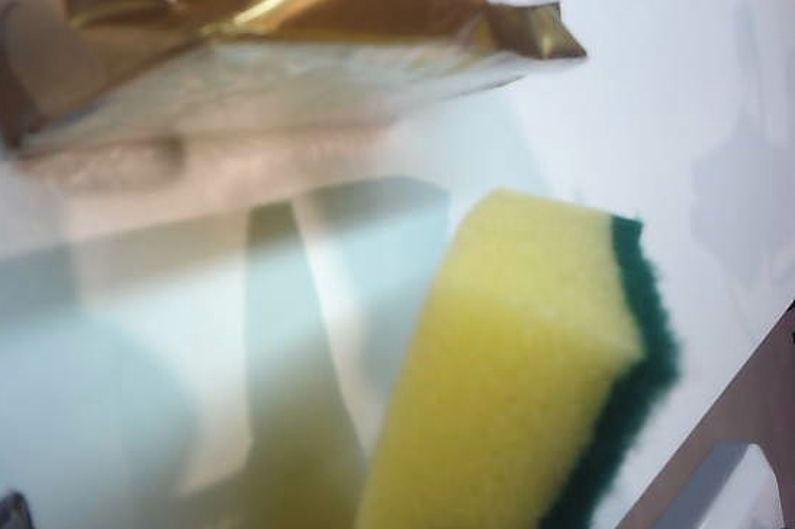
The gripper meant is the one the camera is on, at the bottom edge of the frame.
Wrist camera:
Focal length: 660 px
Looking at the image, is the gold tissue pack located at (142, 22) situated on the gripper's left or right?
left
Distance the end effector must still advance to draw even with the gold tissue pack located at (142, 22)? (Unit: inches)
0.4 in
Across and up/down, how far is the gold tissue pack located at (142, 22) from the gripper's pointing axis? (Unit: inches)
left 0.5 in; up 2.6 in
